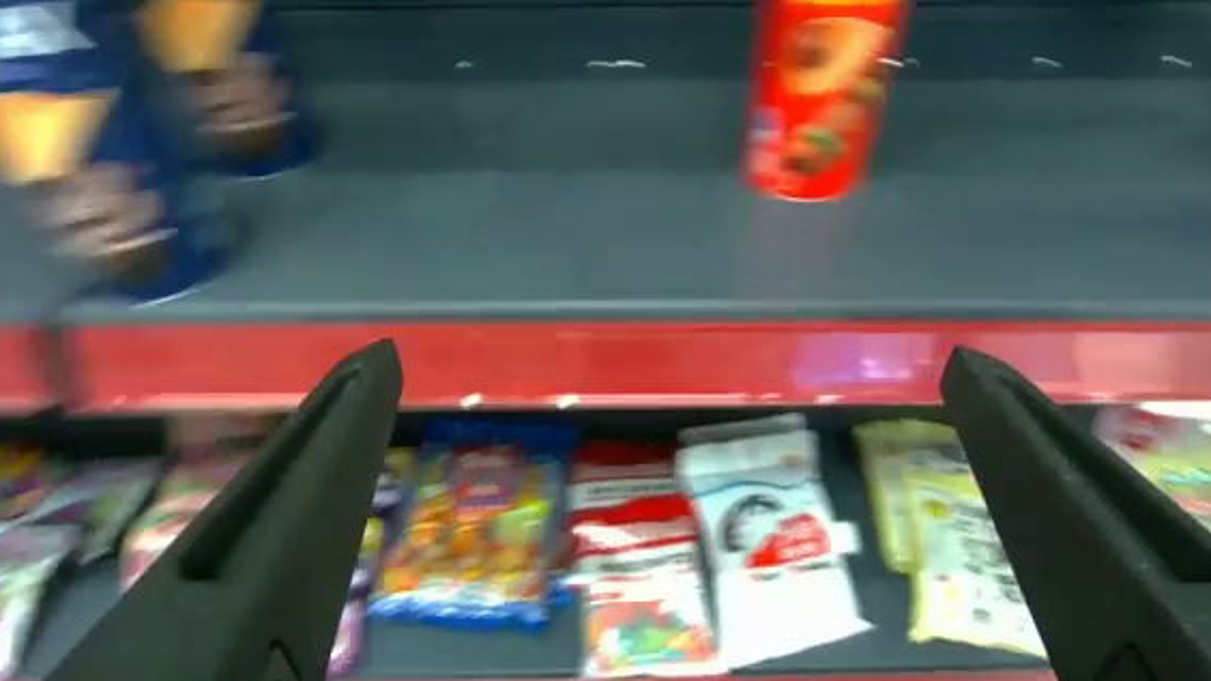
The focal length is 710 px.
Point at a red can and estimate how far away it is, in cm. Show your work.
Location: (827, 39)
Opposite edges: (757, 90), (880, 103)
Size in the image = √((880 − 757)² + (103 − 90)²) = 124 px
Physical size ≈ 6.5 cm
Distance = focal length × physical size / size in the image = 710 × 6.5 / 124 = 37.2 cm
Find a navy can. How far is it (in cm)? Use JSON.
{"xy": [63, 125], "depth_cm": 28.1}
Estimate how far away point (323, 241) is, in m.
0.380
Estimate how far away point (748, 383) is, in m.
0.333
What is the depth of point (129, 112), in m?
0.296
